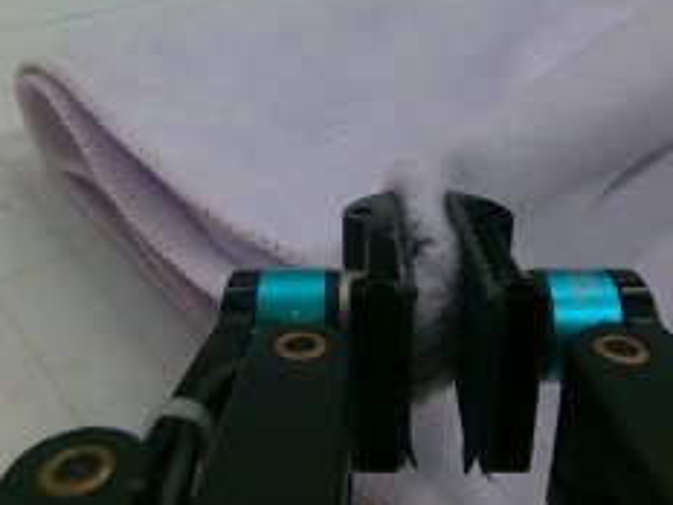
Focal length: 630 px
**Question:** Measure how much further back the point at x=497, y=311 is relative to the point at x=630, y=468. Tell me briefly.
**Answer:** Depth-wise, the point at x=497, y=311 exceeds the point at x=630, y=468 by 2.1 cm.

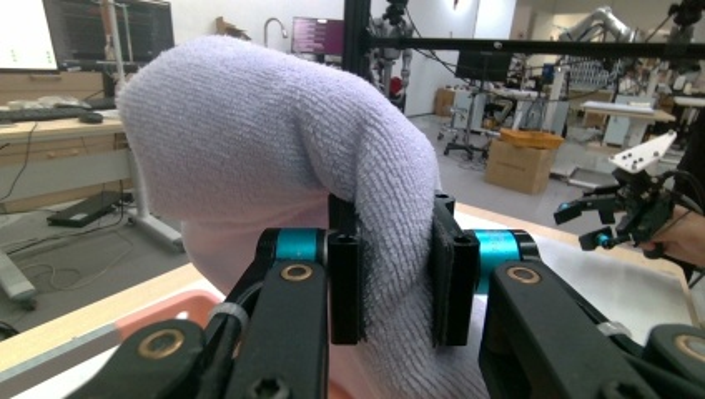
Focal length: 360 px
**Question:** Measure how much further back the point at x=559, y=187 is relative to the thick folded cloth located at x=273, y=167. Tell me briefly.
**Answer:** Depth-wise, the point at x=559, y=187 exceeds the thick folded cloth located at x=273, y=167 by 292.7 cm.

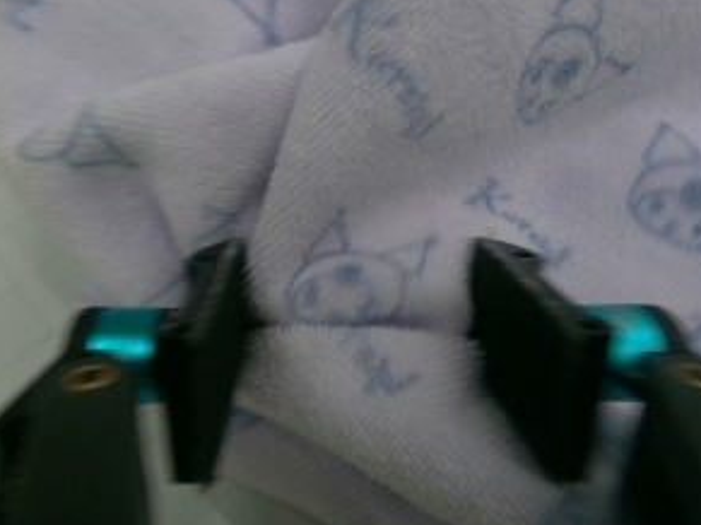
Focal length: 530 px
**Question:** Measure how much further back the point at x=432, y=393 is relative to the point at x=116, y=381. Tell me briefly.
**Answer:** Depth-wise, the point at x=432, y=393 exceeds the point at x=116, y=381 by 3.0 cm.

